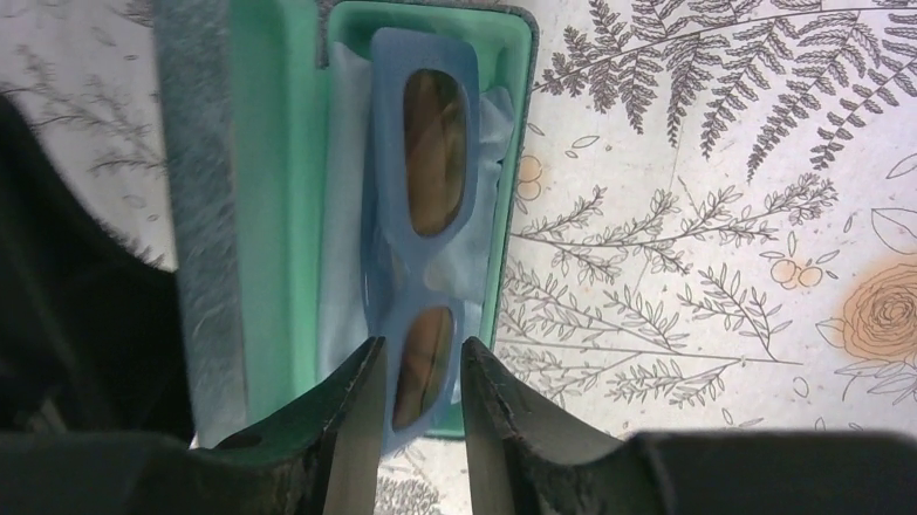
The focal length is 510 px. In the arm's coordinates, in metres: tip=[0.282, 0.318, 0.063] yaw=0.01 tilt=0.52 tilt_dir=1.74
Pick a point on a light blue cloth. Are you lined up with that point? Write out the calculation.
Light blue cloth: pixel (459, 266)
Where the gripper would land: (428, 321)
Offset right in the picture ≈ 0.009 m
Offset up in the picture ≈ 0.014 m
Picture right, in the arm's axes = (cos(yaw), sin(yaw)) = (cos(0.01), sin(0.01)) = (1.000, 0.010)
Picture up, in the arm's axes = (-sin(yaw), cos(yaw)) = (-0.010, 1.000)
Move = offset right × picture right + offset up × picture up = 0.009 × (1.000, 0.010) + 0.014 × (-0.010, 1.000) = (0.009, 0.014) m
Goal = tip + move = (0.282, 0.318) + (0.009, 0.014) = (0.291, 0.332) m
Length of the move = √(0.009² + 0.014²) = 0.017 m
Lined up (within 0.02 m)? 0.017 < 0.02, so yes
